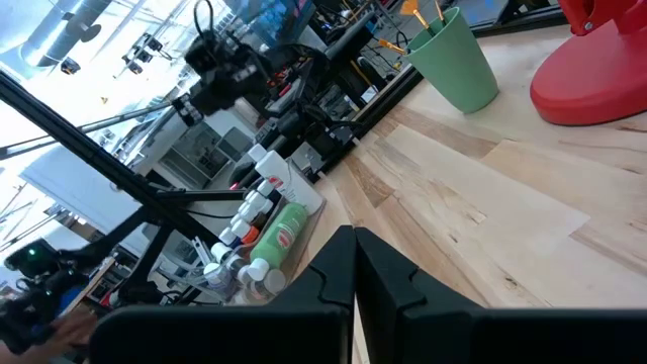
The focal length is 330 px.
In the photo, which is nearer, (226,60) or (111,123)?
(226,60)

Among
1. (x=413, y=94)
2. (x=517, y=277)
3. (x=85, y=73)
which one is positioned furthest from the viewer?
(x=85, y=73)

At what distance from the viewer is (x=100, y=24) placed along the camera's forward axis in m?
4.045

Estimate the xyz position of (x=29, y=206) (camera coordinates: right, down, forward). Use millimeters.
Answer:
(-3144, 238, 3478)

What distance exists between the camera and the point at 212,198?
77.5 centimetres

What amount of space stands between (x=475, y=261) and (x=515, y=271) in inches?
1.47

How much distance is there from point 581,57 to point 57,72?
5195 millimetres

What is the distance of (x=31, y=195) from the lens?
3.466 m

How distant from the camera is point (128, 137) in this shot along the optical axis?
14.589 ft

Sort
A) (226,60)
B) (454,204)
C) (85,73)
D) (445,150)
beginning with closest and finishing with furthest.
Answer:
(454,204), (445,150), (226,60), (85,73)

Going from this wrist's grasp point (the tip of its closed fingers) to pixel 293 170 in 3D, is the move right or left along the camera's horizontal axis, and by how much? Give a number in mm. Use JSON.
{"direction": "left", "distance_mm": 68}

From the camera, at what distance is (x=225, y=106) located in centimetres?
55.1

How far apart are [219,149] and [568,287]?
499.0 cm

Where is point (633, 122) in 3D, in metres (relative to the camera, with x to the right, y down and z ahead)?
(0.252, -0.050, 0.267)

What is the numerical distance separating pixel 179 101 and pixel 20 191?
4087mm

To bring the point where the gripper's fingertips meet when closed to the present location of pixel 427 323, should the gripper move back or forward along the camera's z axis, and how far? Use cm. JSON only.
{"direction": "back", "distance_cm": 6.0}

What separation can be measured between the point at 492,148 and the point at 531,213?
121 mm

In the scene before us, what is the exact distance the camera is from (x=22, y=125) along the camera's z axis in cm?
290.1

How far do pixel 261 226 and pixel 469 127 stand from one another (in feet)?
1.294

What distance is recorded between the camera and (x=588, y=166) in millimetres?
268

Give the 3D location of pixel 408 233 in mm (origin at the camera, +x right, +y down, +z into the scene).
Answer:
(97, 56, 381)

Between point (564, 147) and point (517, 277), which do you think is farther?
point (564, 147)

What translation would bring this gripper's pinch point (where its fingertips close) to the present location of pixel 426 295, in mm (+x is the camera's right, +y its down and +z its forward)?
(9, 3, -47)

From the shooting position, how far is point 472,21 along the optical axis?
679mm

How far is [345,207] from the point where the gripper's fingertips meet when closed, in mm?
445

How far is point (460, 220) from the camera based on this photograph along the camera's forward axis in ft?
1.095
